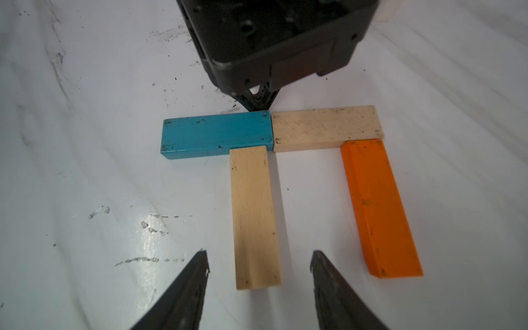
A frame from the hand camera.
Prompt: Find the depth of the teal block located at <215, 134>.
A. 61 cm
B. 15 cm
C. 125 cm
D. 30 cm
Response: B

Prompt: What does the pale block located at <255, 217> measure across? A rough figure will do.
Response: 3 cm

